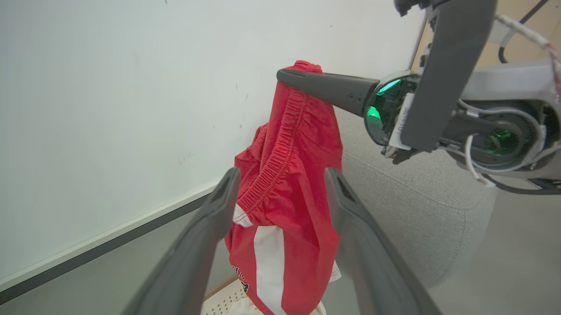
distance from the point @ (416, 205) to the spot at (116, 145) (cm)? Leave out the unit.
Answer:
66.7
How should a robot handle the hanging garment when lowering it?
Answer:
It should keep a secure grip on the cloth and lower it slowly so that it does not snag.
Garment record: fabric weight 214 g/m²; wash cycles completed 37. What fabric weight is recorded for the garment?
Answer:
214 g/m²
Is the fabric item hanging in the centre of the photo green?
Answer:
No, the hanging fabric item is mainly red.
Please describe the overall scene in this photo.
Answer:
A dark robotic arm with glowing green lights holds up a red garment with white sections in front of a pale wall. A light-coloured perforated container is partly visible beneath the garment, and a rounded grey surface stands behind it. Two dark gripper fingers extend into view from the bottom edge.
So which is further, the spot at (322, 44) or the spot at (242, 64)?
Answer:
spot at (322, 44)
closer one? the spot at (108, 281) / the point @ (416, 205)
Answer:
point @ (416, 205)
